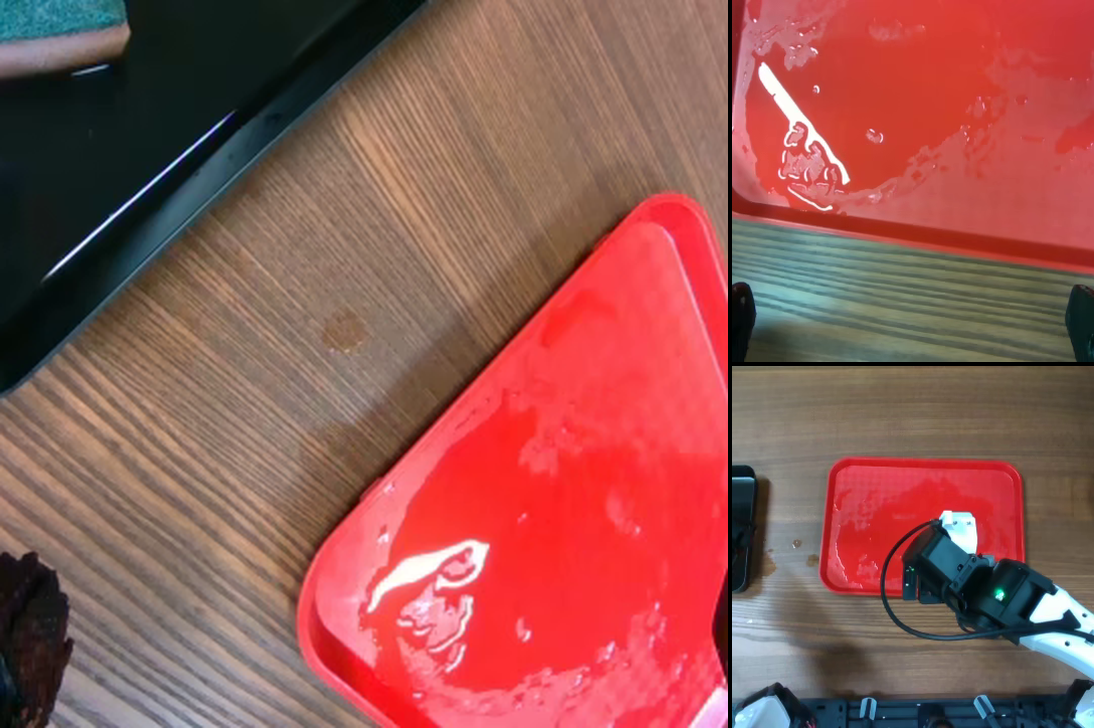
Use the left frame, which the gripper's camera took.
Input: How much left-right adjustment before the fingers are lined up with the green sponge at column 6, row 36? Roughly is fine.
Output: The lateral offset of the green sponge at column 6, row 36 from the gripper fingertips is 9 cm to the left.
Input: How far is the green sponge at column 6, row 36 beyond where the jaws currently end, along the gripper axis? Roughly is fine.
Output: Projected onto the approach axis, the distance from the fingertips to the green sponge at column 6, row 36 comes to 11 cm.
